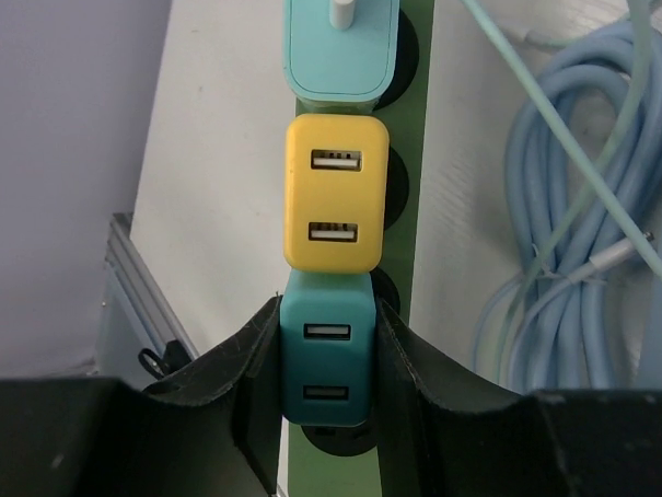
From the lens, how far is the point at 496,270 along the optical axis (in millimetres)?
206

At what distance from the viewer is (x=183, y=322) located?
0.456m

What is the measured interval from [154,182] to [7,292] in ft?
0.826

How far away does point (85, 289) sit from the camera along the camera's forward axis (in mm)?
592

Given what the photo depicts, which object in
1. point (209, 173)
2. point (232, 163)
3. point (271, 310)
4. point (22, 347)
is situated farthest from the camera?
point (22, 347)

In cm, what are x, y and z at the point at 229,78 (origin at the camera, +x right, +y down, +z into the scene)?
(-8.1, -13.5, 34.2)

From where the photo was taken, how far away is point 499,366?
0.683 ft

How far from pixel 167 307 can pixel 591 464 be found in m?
0.491

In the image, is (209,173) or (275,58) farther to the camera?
(209,173)

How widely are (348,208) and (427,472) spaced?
62mm

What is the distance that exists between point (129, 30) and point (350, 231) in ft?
1.389

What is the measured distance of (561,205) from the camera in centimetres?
16.8

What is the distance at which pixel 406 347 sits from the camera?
97 millimetres

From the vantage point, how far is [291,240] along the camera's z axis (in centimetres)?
10.9

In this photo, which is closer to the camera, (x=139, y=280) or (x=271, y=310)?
(x=271, y=310)

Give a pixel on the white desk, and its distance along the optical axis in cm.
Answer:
(219, 150), 36.4 cm

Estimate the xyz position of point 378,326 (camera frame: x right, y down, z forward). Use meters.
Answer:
(0.013, 0.022, 0.121)

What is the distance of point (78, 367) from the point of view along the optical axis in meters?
0.675
